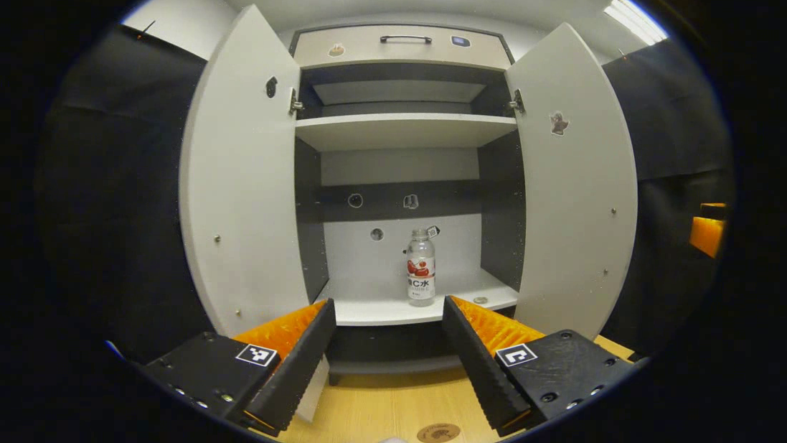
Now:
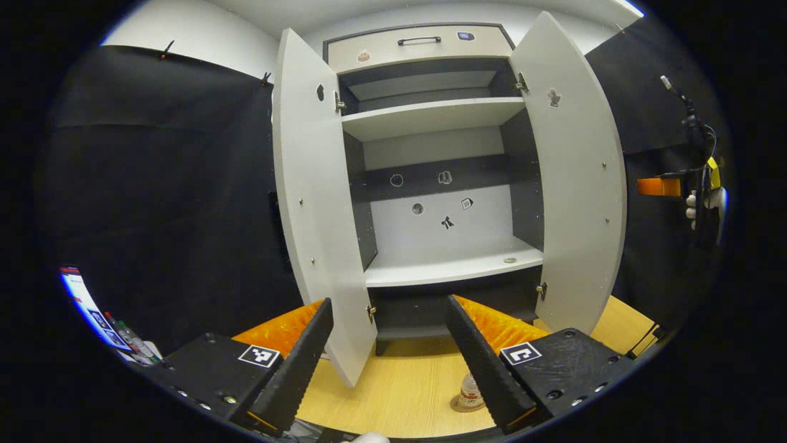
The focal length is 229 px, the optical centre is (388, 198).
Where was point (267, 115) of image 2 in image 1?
hidden
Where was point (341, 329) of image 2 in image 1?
hidden
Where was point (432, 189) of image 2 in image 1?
[396, 214]
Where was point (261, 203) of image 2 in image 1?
hidden
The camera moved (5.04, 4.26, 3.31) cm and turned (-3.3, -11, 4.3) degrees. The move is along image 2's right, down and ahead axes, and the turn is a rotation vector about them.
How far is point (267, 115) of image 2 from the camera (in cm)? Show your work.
Match in image 1: hidden, so can't triangulate
Estimated depth ≈ 98.7 cm
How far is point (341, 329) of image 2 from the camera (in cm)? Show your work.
Match in image 1: hidden, so can't triangulate
Estimated depth ≈ 32.3 cm
